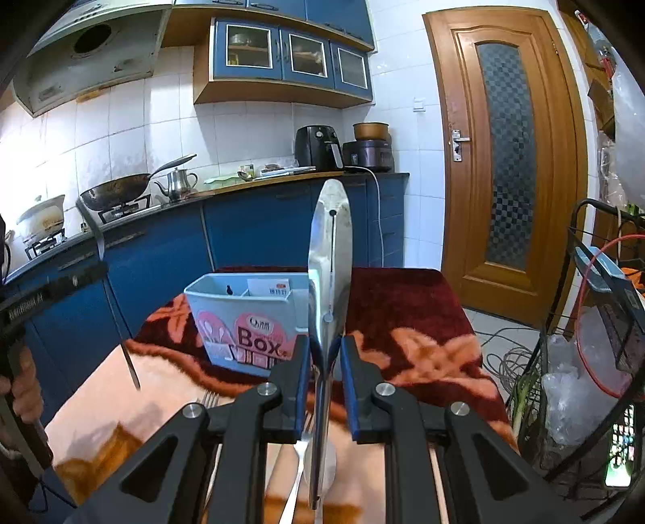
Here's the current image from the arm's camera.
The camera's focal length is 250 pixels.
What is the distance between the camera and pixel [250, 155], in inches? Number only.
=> 49.3
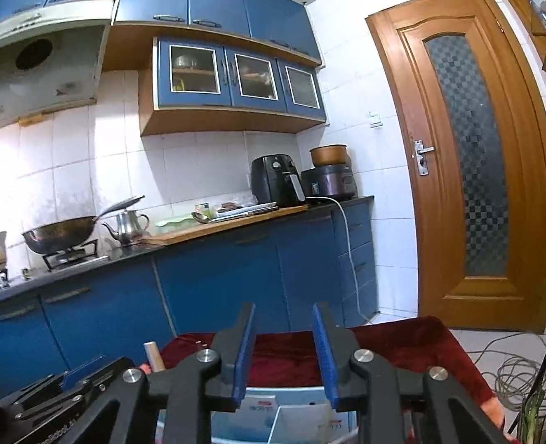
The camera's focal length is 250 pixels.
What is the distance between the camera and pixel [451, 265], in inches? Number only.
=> 41.8
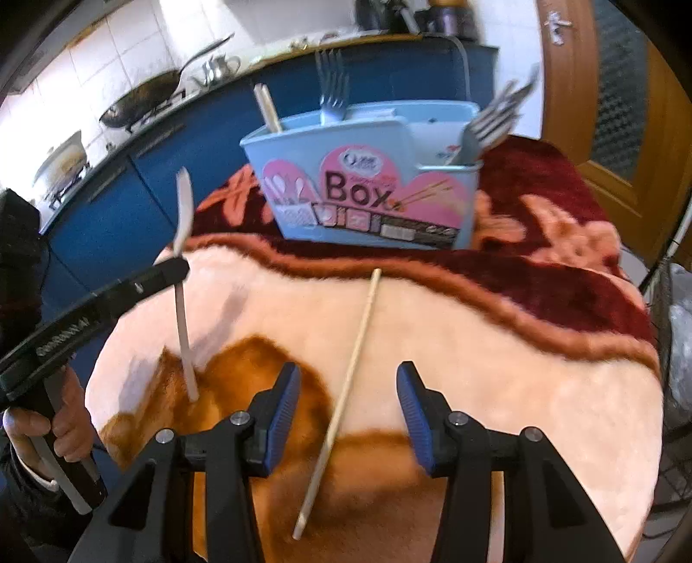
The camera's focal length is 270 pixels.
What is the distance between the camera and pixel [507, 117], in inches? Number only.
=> 3.8
